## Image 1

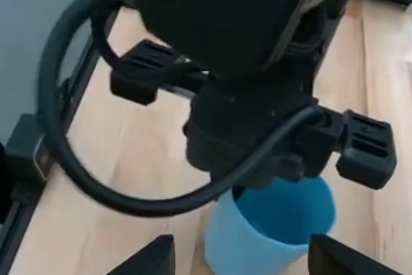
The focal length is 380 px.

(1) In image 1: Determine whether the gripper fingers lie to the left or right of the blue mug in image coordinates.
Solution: left
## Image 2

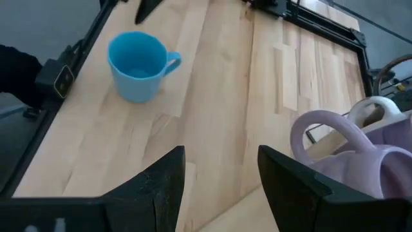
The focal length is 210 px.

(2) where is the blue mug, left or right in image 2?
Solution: left
